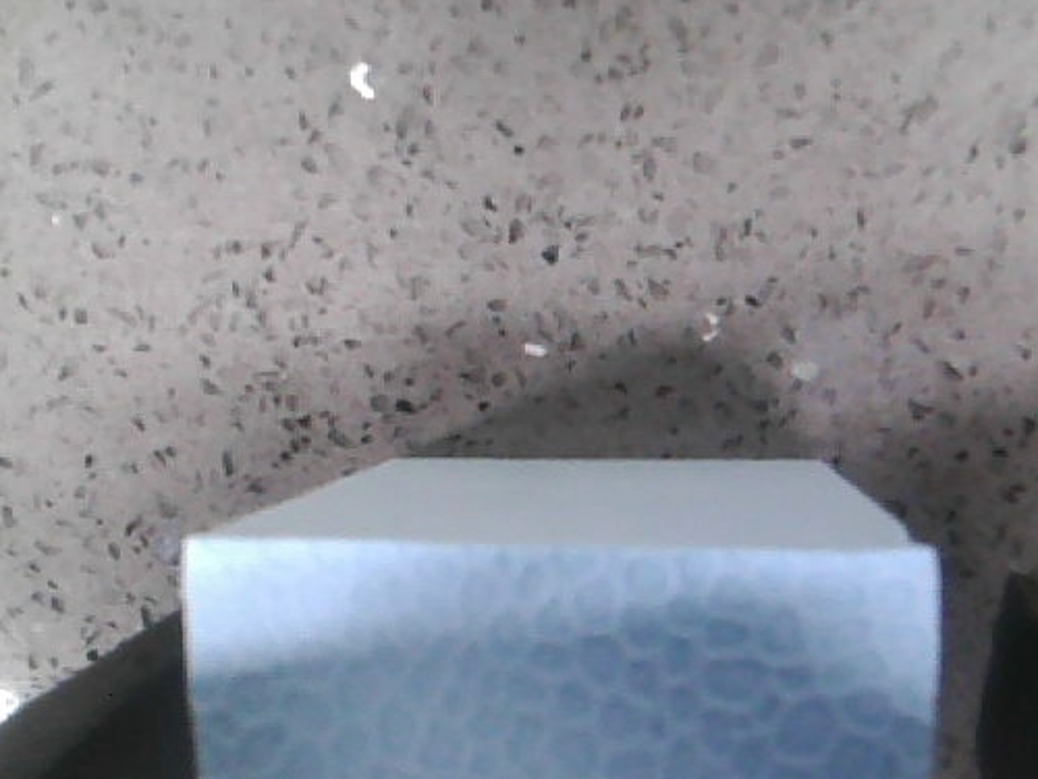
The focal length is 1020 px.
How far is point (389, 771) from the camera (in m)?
0.080
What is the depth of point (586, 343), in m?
0.138
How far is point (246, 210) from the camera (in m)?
0.140
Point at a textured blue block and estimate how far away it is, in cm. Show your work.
Location: (520, 748)
Opposite edges: (196, 718), (931, 718)
Size in the image = 931 - 196 = 735 px
Physical size ~ 5.7 cm
Distance from the camera = focal length * physical size / size in the image = 1020 * 5.7 / 735 = 7.9 cm
